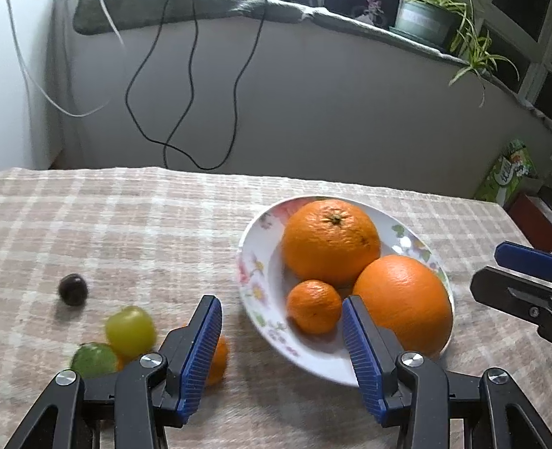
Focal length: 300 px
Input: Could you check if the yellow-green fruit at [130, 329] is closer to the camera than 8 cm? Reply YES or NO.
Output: NO
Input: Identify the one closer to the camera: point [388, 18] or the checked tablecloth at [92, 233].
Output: The checked tablecloth at [92, 233], I think.
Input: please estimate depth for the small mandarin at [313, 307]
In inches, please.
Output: Somewhere near 7.1 in.
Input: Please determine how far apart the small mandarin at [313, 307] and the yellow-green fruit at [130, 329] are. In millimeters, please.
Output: The distance is about 115 mm.
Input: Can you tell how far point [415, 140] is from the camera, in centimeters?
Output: Depth: 66.9 cm.
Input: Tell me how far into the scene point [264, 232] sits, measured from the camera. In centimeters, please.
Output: Roughly 23.4 cm.
